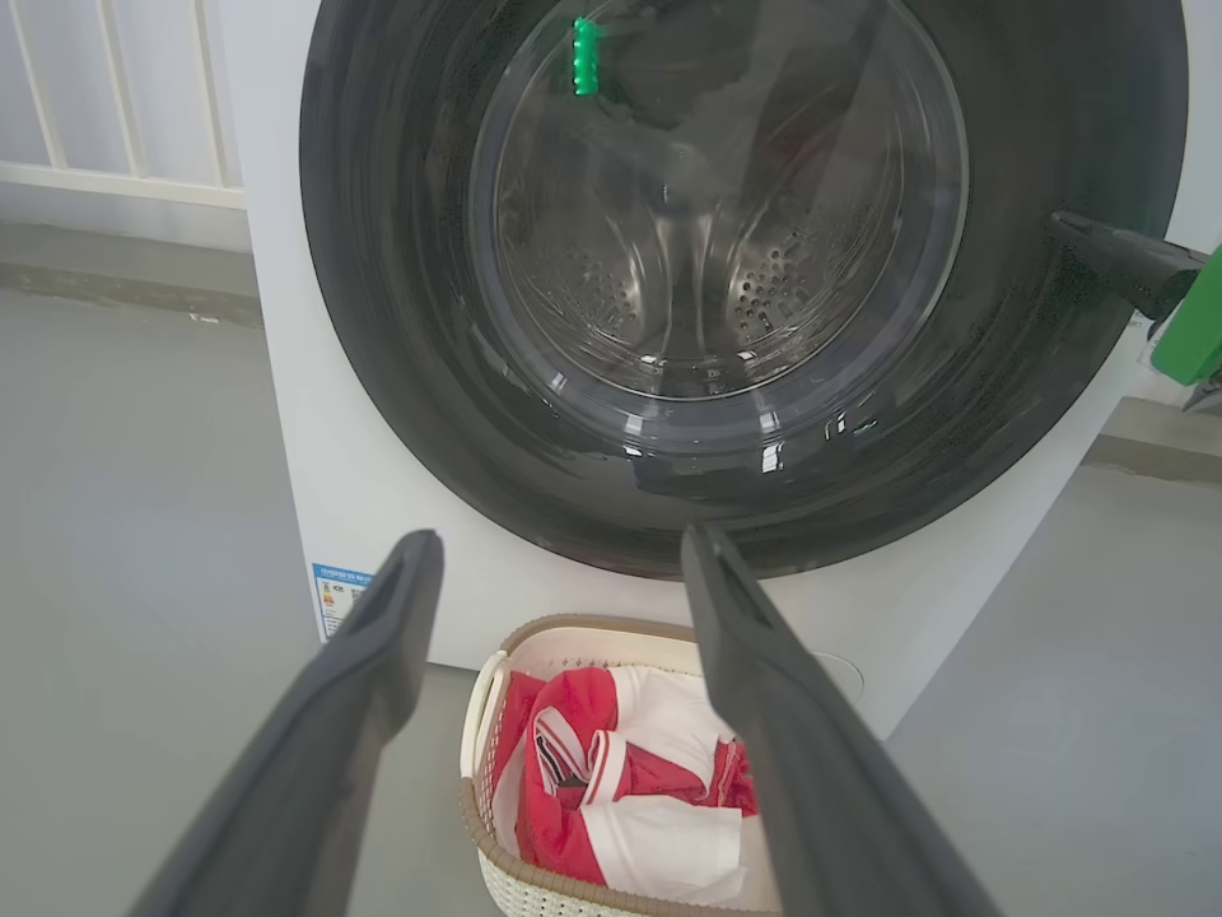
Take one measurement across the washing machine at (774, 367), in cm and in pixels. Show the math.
Physical span ≈ 59.7 cm
Opposite edges: (273, 367), (1133, 367)
Span in pixels = 1133 − 273 = 860 px
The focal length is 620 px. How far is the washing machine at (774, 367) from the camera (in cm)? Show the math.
Depth = focal length × physical span ÷ span in pixels = 620 × 59.7 ÷ 860 = 43.0 cm
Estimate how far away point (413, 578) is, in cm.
9.0
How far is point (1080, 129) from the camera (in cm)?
29.6
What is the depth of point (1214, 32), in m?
0.290
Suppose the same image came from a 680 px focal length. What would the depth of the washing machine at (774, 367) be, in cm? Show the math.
Depth = focal length × physical span ÷ span in pixels = 680 × 59.7 ÷ 860 = 47.2 cm
